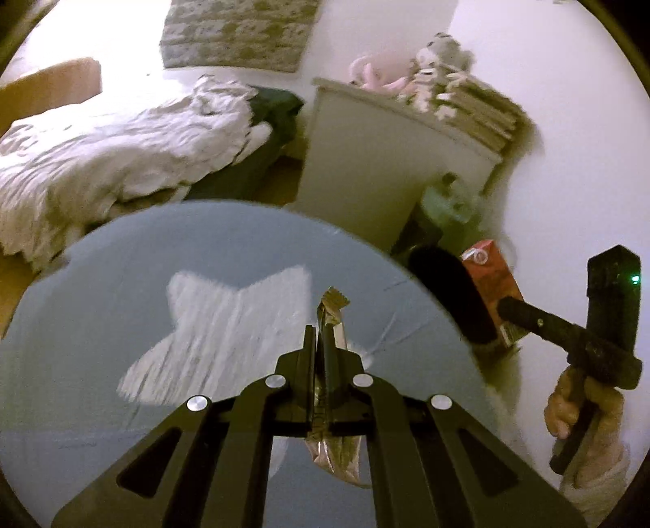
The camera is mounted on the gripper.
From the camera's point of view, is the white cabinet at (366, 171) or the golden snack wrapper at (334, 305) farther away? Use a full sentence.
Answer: Looking at the golden snack wrapper at (334, 305) and the white cabinet at (366, 171), the one further back is the white cabinet.
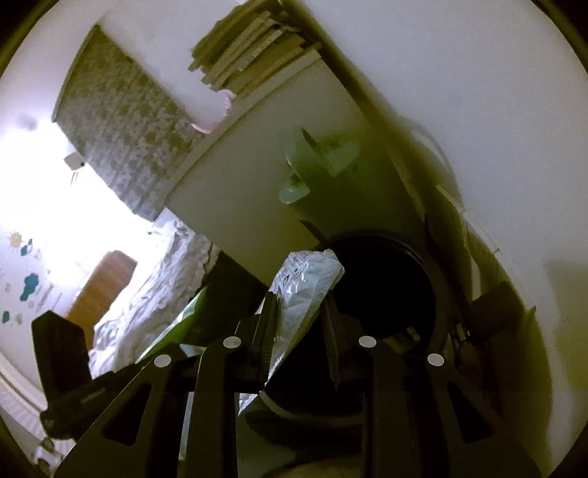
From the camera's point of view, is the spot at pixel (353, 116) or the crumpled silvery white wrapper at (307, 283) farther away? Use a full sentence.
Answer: Looking at the crumpled silvery white wrapper at (307, 283) and the spot at pixel (353, 116), the one further back is the spot at pixel (353, 116).
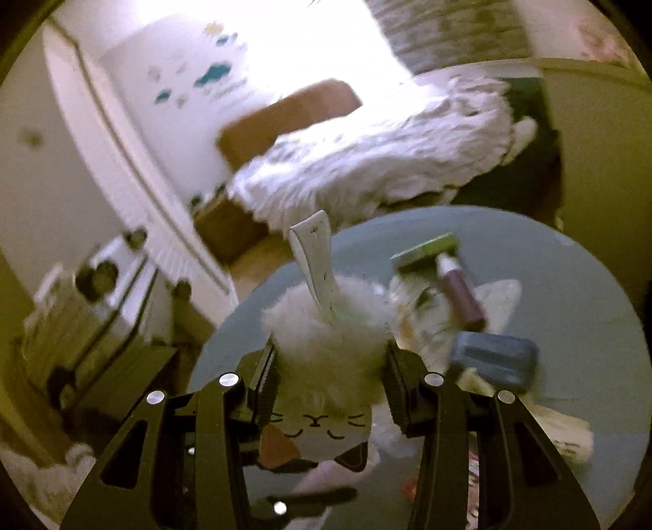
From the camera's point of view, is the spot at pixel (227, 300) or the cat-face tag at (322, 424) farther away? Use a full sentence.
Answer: Looking at the cat-face tag at (322, 424) and the spot at pixel (227, 300), the one further back is the spot at pixel (227, 300).
